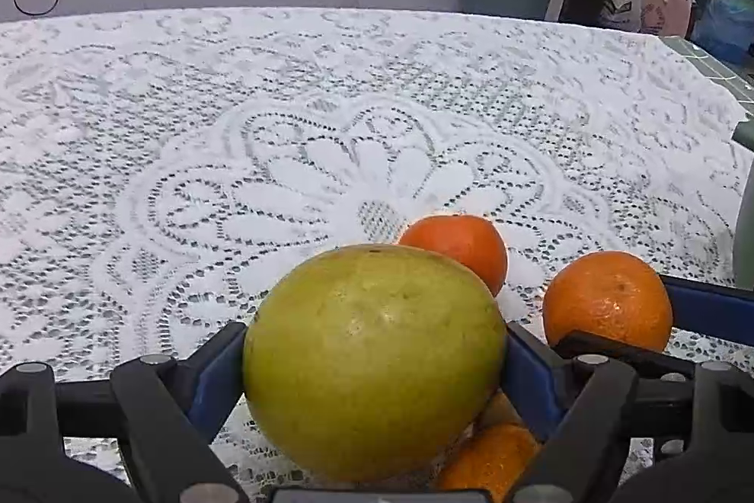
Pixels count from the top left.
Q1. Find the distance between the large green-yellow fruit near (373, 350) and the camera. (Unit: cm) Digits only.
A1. 12.1

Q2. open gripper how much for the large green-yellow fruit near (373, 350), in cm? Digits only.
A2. 6.4

